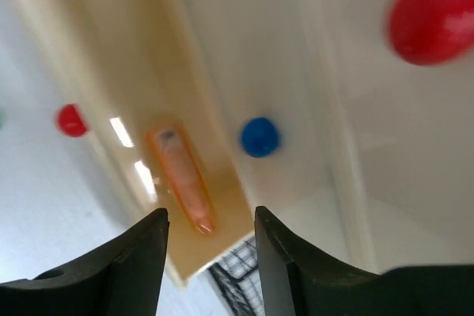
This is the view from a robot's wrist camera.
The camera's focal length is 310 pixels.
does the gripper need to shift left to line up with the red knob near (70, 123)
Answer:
yes
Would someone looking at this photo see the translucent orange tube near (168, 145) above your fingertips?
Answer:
yes
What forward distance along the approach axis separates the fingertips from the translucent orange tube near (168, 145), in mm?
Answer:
93
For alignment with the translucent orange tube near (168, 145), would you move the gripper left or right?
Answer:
left
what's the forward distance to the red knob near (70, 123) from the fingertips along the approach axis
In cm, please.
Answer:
5.2
